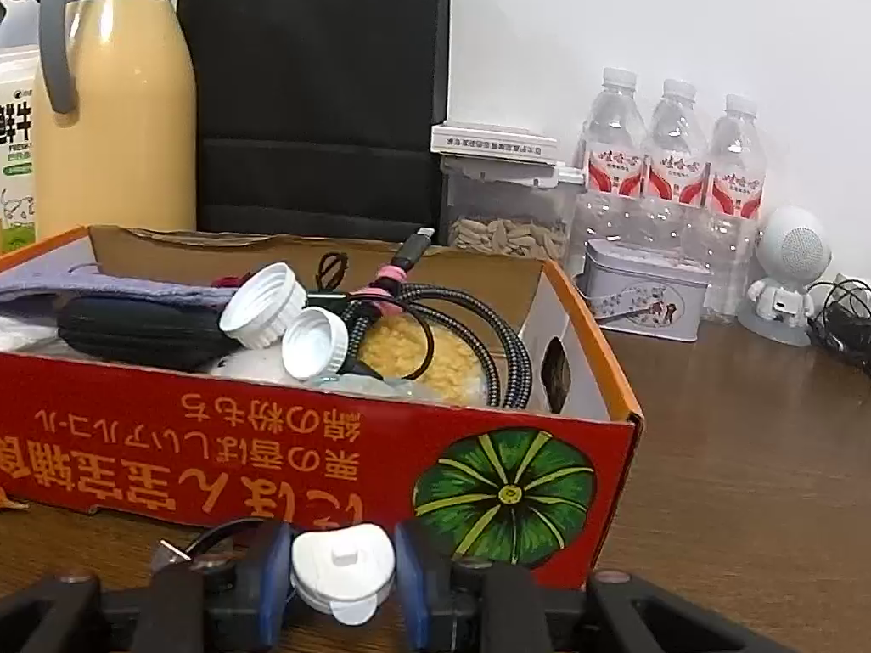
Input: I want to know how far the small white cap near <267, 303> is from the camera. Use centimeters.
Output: 26.9 centimeters.
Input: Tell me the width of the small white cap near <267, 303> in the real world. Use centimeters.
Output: 3.9 centimeters.
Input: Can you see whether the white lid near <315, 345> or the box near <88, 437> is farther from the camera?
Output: The white lid.
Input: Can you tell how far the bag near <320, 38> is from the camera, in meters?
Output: 0.489 meters.
